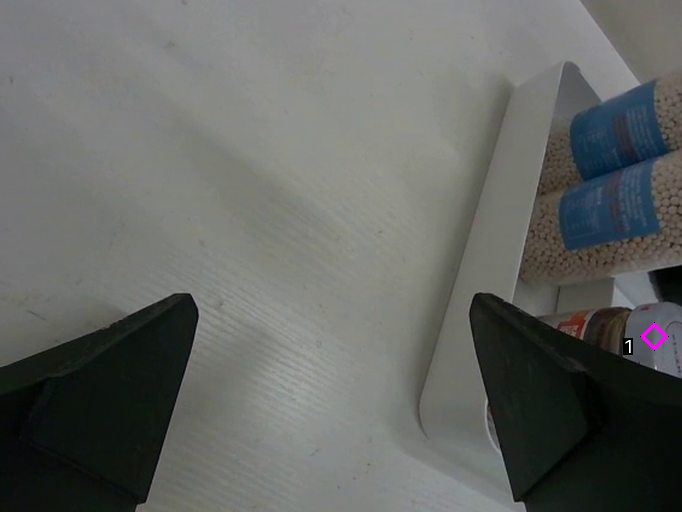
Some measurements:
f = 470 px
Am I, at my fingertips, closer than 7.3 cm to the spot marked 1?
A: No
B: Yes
A
